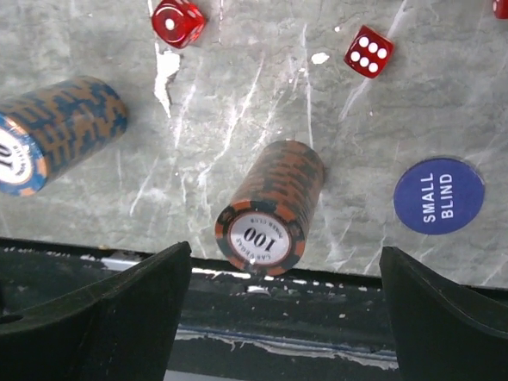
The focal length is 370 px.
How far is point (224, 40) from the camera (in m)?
0.186
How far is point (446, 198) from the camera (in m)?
0.207
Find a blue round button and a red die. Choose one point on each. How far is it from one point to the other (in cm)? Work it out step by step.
Blue round button: at (440, 187), depth ≈ 20.4 cm
Red die: at (371, 47), depth ≈ 16.1 cm
Gap across the image ≈ 7.4 cm
Depth gap = 20.4 − 16.1 = 4.3 cm
Straight-line distance = √(gap across the image² + depth gap²) = √(7.4² + 4.3²) = 8.6 cm
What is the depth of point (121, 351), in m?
0.091
